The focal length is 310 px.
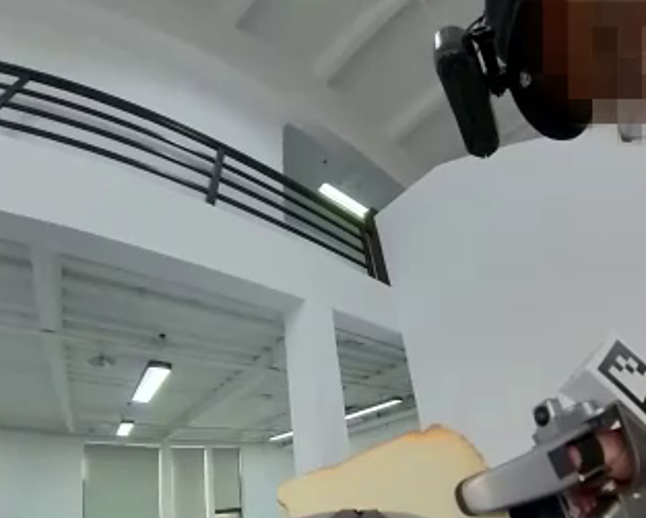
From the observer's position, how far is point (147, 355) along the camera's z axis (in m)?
2.767

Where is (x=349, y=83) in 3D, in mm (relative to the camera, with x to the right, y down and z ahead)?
(370, -2728, 4854)

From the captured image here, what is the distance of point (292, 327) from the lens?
1.929 meters

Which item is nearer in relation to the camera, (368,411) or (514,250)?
(514,250)

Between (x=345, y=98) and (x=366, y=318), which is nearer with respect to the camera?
(x=366, y=318)

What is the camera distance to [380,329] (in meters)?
2.337

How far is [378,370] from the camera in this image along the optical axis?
3.899 m

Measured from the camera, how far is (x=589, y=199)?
1739 mm

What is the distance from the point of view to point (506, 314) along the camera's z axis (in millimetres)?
1852

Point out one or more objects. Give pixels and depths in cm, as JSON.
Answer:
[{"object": "bread", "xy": [384, 469], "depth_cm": 17.5}]

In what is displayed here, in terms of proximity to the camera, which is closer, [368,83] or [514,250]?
[514,250]

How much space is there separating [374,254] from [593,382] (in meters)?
2.965

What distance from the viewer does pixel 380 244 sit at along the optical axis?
10.397 ft

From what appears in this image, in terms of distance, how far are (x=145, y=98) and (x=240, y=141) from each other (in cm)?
91.0

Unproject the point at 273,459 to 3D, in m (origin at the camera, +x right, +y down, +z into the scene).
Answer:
(-0.965, 3.505, 4.774)

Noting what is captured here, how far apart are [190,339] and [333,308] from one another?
1.448 meters

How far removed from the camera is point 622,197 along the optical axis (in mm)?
1574

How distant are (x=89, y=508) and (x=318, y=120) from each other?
269.04 inches
